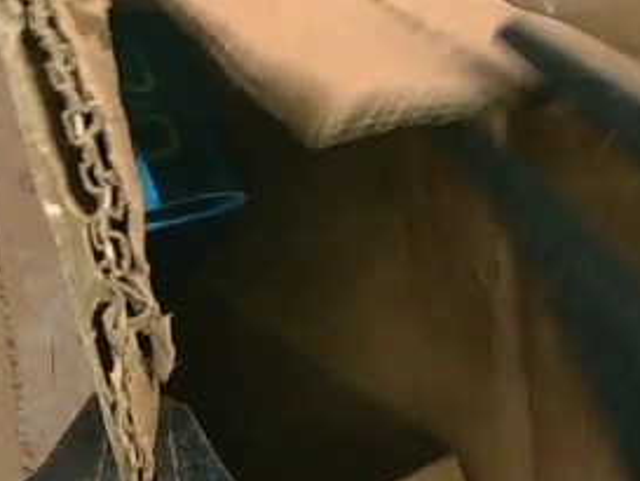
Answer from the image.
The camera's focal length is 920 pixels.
**Question:** Estimate depth: point column 406, row 238.
**Answer:** 239 millimeters.

**Question:** Checking: how far is point column 486, row 263 from point column 406, row 238?
**Answer:** 22 millimeters

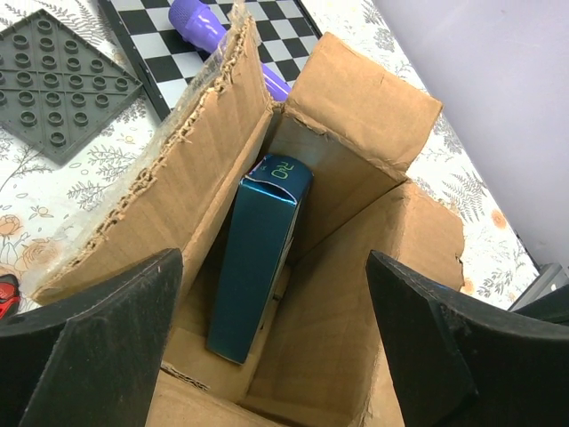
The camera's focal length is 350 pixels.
**Question:** Estimate depth: point column 312, row 27.
**Answer:** 561 millimeters.

**Question:** Checking: how far is point column 287, row 200 from point column 25, row 400?
**Answer:** 175 millimeters

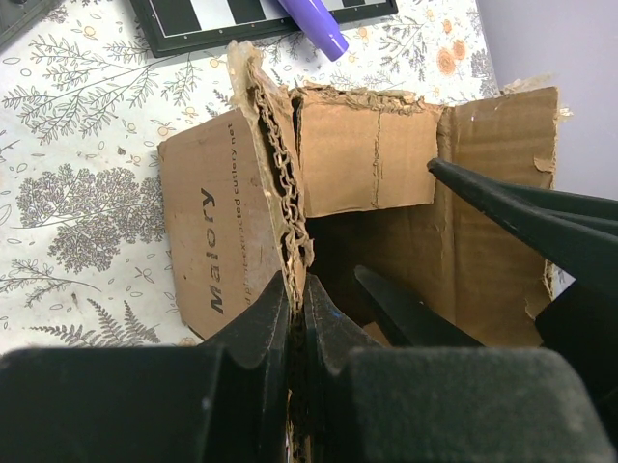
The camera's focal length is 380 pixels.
**Question:** Estimate depth: point column 519, row 170.
**Answer:** 183 millimeters.

**Question:** Checking: how far is point column 413, row 374 from point column 89, row 145?
**Answer:** 346 millimeters

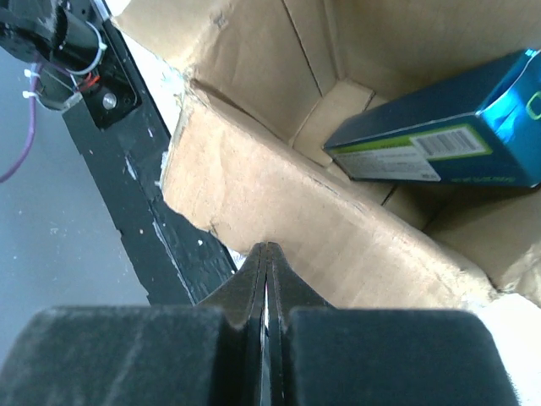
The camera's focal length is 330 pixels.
**Question:** Estimate depth: point column 240, row 121.
**Answer:** 159 millimeters.

**Question:** Checking: how far is point column 207, row 361 from point column 382, row 298?
**Answer:** 124 millimeters

